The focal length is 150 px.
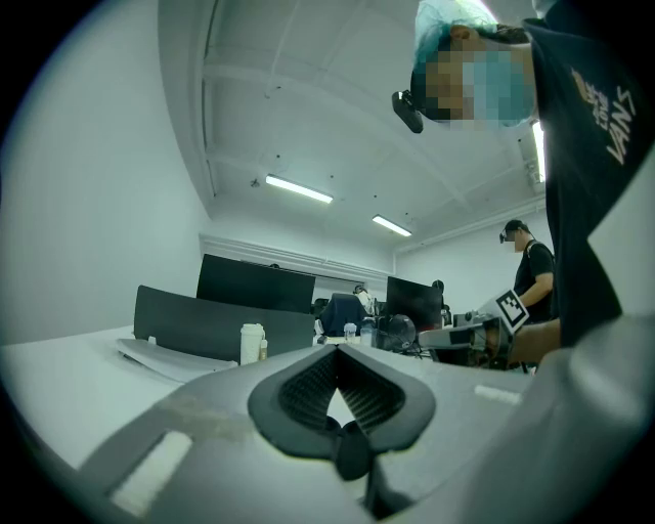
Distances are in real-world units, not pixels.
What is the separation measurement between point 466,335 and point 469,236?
3939mm

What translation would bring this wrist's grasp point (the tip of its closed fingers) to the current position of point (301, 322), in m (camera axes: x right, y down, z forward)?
(-0.141, 0.213, 0.562)

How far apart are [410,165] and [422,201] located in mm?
991

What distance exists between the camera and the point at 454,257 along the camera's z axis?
9.652 ft

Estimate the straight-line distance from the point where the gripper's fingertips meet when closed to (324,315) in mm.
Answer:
1378

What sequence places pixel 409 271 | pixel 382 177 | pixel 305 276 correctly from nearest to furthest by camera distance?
pixel 305 276 < pixel 382 177 < pixel 409 271

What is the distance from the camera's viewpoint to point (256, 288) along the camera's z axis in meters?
0.740

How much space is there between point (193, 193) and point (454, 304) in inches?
208.69

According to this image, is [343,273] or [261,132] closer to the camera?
[261,132]

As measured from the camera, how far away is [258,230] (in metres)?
3.096

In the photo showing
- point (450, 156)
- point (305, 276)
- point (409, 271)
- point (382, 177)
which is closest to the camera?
point (305, 276)

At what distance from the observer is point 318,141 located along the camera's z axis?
2024mm

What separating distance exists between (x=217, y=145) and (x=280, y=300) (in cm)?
311.7

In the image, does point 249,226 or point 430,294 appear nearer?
point 430,294

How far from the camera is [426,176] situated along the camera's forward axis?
2.320 m

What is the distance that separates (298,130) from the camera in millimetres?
1853

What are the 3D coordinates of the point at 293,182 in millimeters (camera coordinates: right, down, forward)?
(-586, -1287, 2218)

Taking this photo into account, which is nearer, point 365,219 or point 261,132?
point 261,132

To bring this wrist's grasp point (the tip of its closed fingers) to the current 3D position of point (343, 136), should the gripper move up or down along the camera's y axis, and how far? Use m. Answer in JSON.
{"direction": "up", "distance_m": 1.969}

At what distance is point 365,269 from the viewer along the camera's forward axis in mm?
3740

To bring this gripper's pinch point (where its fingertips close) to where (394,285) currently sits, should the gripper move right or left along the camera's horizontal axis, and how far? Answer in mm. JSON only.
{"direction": "right", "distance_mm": 311}

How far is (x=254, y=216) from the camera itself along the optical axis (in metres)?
3.136

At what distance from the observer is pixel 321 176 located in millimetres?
2672

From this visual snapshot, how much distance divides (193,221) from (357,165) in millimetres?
2999

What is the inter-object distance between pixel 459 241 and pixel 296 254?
3.664 m

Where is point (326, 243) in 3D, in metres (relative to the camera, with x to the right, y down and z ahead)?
(-0.087, -0.518, 3.677)

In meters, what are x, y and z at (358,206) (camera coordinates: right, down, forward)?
(0.635, -1.323, 3.335)
